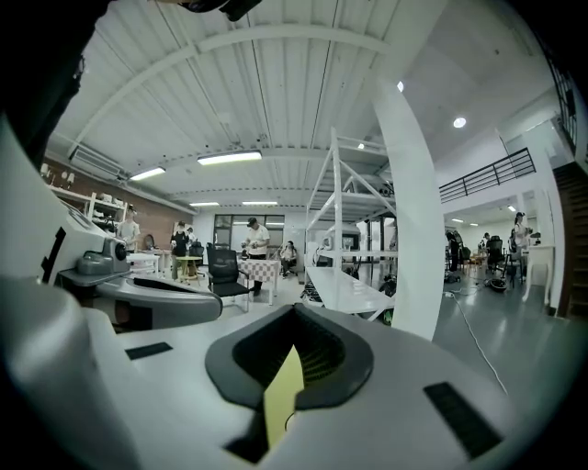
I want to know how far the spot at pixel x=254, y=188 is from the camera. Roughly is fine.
4.1 metres
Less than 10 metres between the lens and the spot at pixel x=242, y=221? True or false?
True
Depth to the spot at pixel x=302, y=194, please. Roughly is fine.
4.2 metres
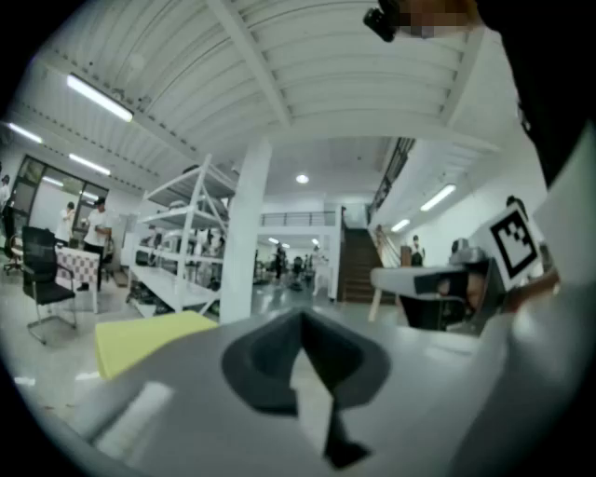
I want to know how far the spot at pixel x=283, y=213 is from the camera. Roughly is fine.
7.3 metres
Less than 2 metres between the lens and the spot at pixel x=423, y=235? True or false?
False
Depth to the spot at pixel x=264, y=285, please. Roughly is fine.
4.0 metres
